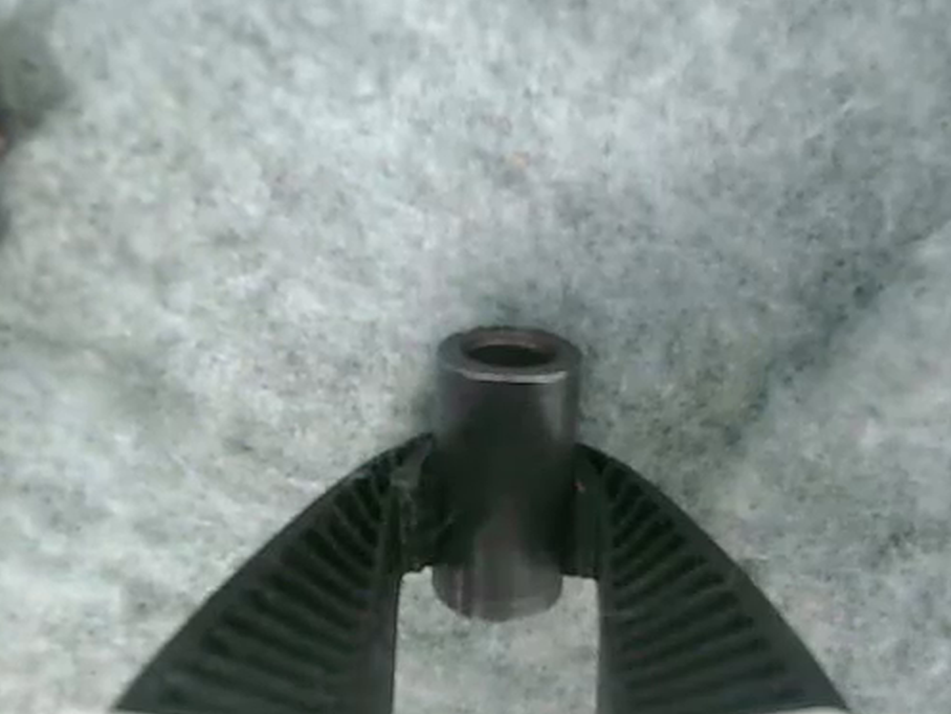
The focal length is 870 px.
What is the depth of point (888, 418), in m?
0.119
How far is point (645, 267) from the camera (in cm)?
11.3
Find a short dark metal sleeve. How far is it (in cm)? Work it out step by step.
Position in the image: (508, 381)
Edges: (493, 619), (510, 329)
Size in the image = √((510 − 493)² + (619 − 329)²) = 290 px
Physical size ≈ 3.7 cm
Depth = focal length × physical size / size in the image = 870 × 3.7 / 290 = 11.1 cm
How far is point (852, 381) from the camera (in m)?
0.117
